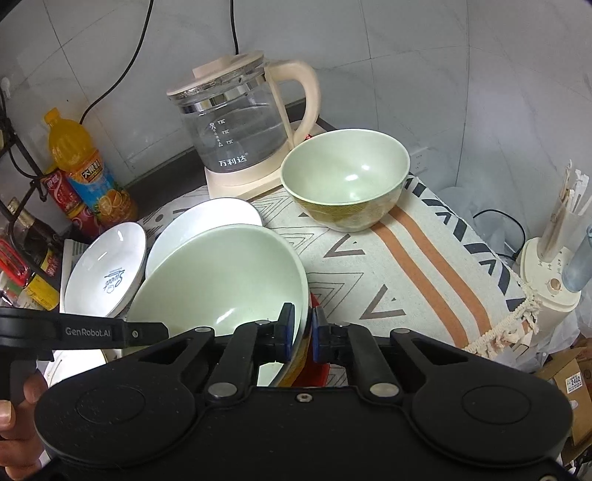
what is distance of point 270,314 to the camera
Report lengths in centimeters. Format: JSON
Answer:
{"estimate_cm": 20}
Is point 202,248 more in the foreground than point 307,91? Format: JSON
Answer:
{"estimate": true}
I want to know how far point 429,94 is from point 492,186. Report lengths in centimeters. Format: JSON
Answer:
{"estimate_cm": 40}
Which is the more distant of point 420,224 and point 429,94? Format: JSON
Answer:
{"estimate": "point 429,94"}
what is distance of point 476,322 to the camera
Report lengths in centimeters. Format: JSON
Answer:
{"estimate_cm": 23}
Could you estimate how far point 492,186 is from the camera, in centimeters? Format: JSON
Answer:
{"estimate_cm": 78}
